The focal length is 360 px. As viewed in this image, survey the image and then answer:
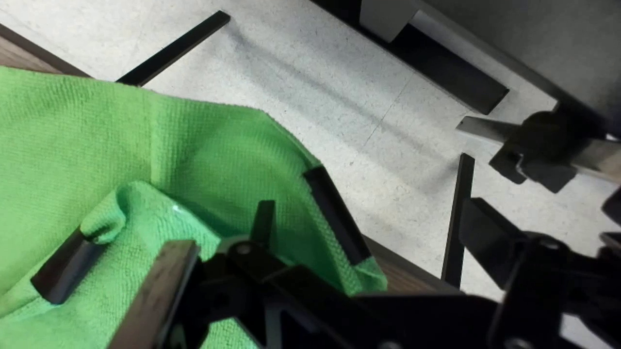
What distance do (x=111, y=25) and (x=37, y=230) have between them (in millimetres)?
826

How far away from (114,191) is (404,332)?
0.499 ft

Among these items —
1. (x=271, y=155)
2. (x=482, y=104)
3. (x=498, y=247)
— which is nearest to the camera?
(x=498, y=247)

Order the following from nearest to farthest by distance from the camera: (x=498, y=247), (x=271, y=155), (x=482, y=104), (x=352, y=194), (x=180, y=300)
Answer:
1. (x=180, y=300)
2. (x=498, y=247)
3. (x=271, y=155)
4. (x=482, y=104)
5. (x=352, y=194)

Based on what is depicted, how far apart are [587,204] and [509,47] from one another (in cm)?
81.6

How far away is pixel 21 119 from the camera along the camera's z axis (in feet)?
0.580

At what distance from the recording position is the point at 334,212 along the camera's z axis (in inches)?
6.12

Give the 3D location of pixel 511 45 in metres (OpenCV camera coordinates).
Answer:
(0.086, -0.056, 0.153)

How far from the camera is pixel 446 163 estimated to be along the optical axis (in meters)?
0.798

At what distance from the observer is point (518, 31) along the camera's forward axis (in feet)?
0.493

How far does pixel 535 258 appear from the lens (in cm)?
10.7

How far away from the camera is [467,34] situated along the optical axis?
15.9 cm

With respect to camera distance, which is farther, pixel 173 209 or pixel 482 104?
pixel 482 104

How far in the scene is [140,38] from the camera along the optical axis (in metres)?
0.839

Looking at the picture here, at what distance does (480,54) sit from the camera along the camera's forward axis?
0.735m

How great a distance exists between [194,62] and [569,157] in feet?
2.677

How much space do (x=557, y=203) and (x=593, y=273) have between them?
0.810 metres

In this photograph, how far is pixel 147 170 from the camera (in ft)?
0.579

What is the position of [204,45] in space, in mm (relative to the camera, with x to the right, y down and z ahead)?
(-247, -301, 821)

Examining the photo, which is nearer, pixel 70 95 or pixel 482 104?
pixel 70 95

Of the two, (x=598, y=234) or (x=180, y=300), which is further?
(x=598, y=234)

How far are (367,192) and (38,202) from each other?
0.707 meters

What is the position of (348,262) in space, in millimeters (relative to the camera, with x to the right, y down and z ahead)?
(16, 38, 155)
